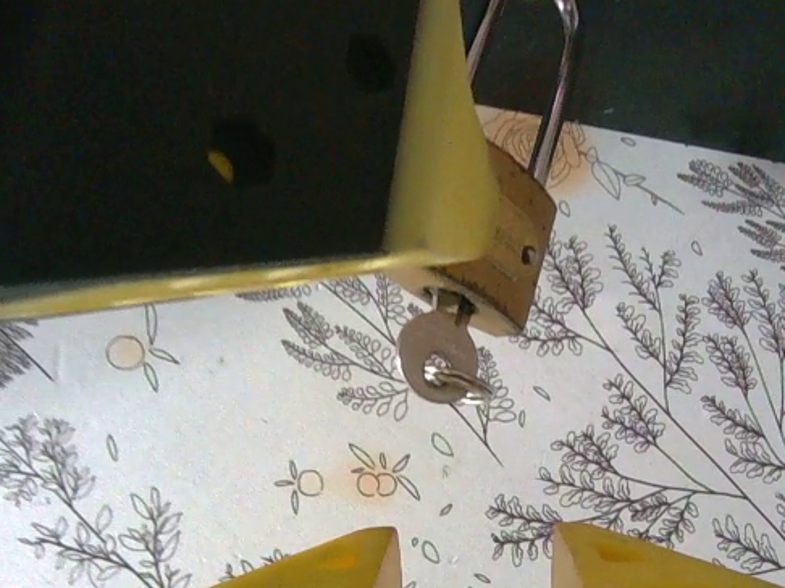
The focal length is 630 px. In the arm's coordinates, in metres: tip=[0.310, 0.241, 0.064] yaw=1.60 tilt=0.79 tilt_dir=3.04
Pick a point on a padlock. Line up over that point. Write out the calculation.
Padlock: at (495, 283)
Spot straight below the gripper: (446, 552)
Error right in the picture: about 0.002 m
Error up in the picture: about 0.041 m
Picture right, in the arm's axes = (cos(yaw), sin(yaw)) = (cos(1.60), sin(1.60)) = (-0.029, 1.000)
Picture up, in the arm's axes = (-sin(yaw), cos(yaw)) = (-1.000, -0.029)
Move = error right * picture right + error up * picture up = 0.002 * (-0.029, 1.000) + 0.041 * (-1.000, -0.029) = (-0.041, 0.001) m
Target = tip + move = (0.310, 0.241) + (-0.041, 0.001) = (0.269, 0.242) m
Length of the move = sqrt((-0.041)^2 + 0.001^2) = 0.041 m
Lined up before the move (within 0.02 m)? 0.041 >= 0.02, so no
